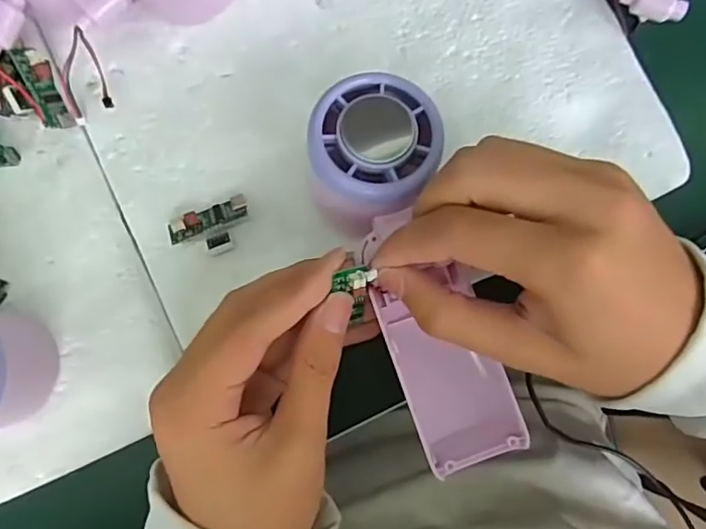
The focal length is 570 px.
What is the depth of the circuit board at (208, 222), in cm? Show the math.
Edge pixels: (170, 241), (248, 213)
True size: about 4.0 cm
Apparent size = sqrt((248 - 170)^2 + (241 - 213)^2) = 83 px
Distance = focal length * true size / apparent size = 570 * 4.0 / 83 = 27.5 cm
